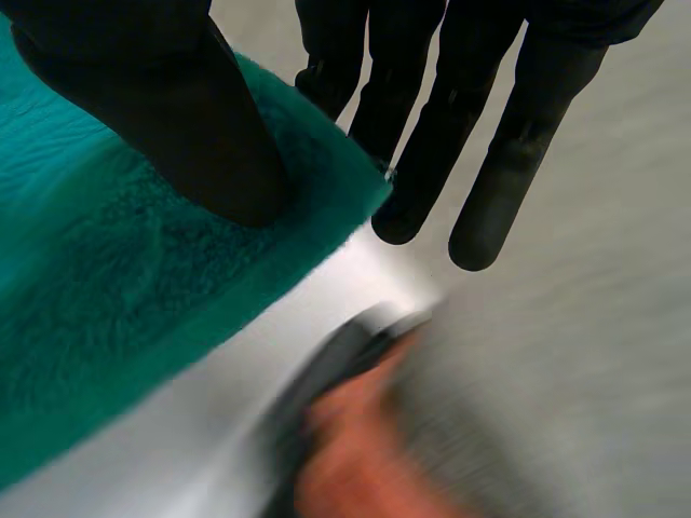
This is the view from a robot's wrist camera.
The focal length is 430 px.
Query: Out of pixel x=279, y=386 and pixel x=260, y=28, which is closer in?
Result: pixel x=279, y=386
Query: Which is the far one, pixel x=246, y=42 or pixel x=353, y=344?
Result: pixel x=246, y=42
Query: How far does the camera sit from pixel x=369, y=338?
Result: 390 mm
